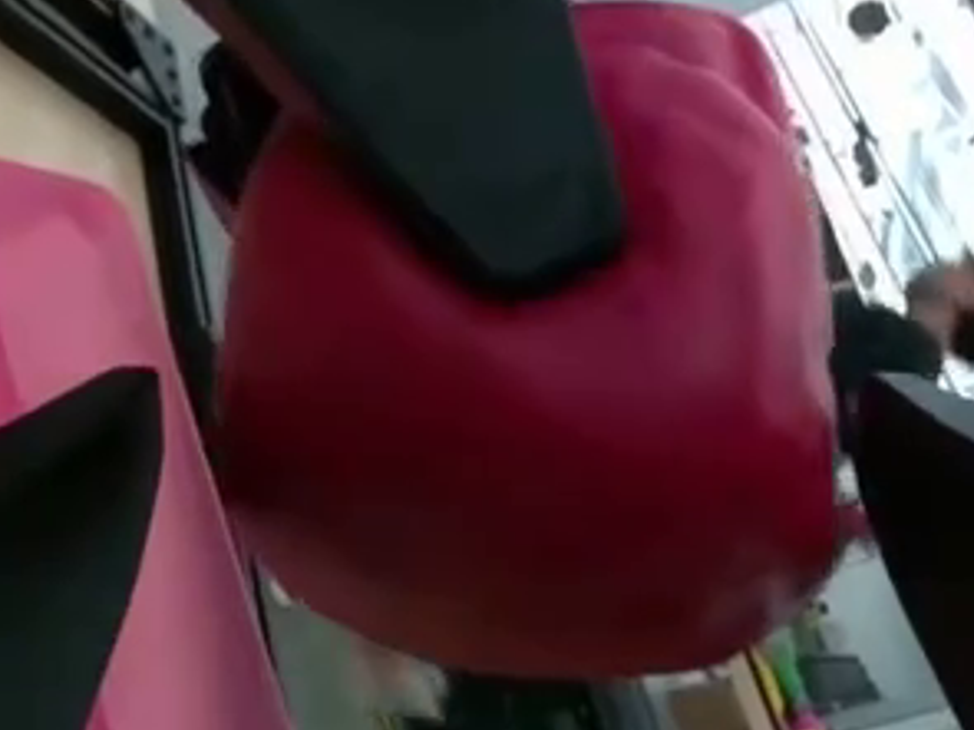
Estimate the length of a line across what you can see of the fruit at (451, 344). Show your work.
Real size: about 4.9 cm
Endpoints: (223, 351), (833, 333)
Size in pixels = sqrt((833 - 223)^2 + (351 - 333)^2) = 610 px
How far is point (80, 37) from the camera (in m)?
0.570
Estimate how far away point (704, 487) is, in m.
0.078
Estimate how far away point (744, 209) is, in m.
0.081
